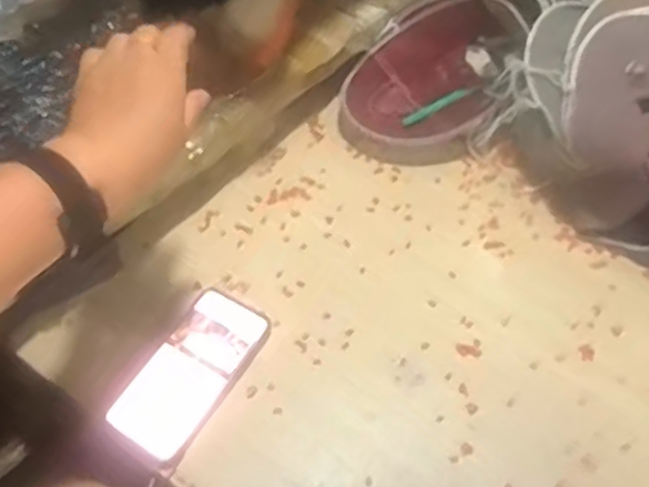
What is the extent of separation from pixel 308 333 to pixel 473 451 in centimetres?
17.6

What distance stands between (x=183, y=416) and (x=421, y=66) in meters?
0.51

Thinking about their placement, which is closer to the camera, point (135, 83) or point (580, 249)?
point (135, 83)

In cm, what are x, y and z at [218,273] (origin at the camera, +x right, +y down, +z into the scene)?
(-10.8, 3.1, 73.9)

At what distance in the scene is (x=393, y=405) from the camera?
661mm

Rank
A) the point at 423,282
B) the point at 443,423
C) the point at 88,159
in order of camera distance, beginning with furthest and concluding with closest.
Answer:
the point at 423,282 → the point at 443,423 → the point at 88,159

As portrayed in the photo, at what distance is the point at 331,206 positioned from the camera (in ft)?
2.61

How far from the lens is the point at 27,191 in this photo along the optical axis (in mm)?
403

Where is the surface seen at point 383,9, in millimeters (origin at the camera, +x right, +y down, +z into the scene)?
(70, -283, 886)

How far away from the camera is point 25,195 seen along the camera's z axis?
401mm

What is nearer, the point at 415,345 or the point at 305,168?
the point at 415,345

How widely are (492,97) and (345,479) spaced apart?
43.8 cm

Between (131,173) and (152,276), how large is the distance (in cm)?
27.7

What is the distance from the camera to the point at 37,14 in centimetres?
48.7

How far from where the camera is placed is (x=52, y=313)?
0.70 m

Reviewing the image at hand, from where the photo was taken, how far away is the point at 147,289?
718 millimetres

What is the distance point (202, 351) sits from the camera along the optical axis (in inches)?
26.55

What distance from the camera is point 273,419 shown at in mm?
649

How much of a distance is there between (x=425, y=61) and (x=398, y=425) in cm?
46.2

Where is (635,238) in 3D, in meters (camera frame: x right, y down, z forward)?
(0.326, -0.006, 0.811)

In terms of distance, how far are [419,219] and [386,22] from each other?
267 millimetres

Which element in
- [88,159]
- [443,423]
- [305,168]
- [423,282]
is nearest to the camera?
[88,159]

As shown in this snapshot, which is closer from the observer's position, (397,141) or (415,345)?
(415,345)
